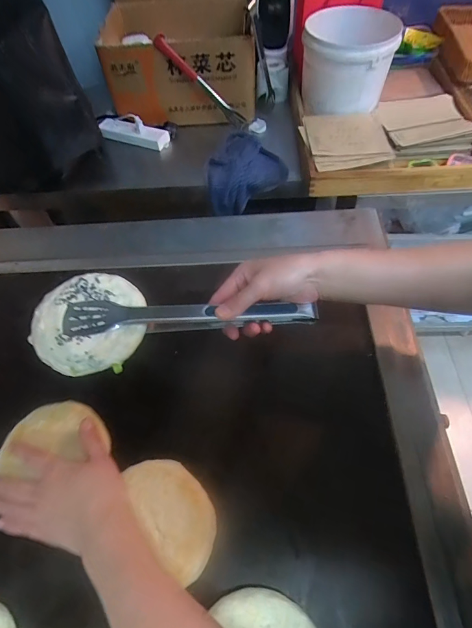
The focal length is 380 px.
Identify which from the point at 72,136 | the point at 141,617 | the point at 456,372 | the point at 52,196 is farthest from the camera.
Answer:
the point at 456,372

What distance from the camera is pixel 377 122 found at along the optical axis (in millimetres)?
909

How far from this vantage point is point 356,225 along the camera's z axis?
61.9cm

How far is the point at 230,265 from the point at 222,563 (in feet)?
1.244

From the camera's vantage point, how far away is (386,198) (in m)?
0.845

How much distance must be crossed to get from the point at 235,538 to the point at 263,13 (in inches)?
53.90

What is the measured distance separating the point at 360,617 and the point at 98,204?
3.252 ft

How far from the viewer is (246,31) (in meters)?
0.932

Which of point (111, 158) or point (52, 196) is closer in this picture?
point (52, 196)

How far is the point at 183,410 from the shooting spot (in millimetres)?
461

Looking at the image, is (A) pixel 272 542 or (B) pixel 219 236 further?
(B) pixel 219 236

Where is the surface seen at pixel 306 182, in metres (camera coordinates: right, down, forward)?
(0.161, -0.298, 0.863)

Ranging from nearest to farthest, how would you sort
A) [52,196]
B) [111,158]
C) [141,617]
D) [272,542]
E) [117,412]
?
1. [141,617]
2. [272,542]
3. [117,412]
4. [52,196]
5. [111,158]

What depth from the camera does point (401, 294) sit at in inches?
15.86

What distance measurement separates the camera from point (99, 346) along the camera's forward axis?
409mm

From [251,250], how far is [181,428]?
11.69 inches

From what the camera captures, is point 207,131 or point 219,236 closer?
point 219,236

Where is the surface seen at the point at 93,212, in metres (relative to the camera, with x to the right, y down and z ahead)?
(-0.388, -0.278, 1.034)

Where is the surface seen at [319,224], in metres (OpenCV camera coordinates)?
(0.136, -0.146, 0.620)

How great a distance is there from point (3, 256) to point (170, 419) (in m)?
0.422

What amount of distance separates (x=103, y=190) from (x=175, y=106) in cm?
31.4

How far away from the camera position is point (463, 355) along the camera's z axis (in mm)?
1477

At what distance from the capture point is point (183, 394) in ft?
1.550
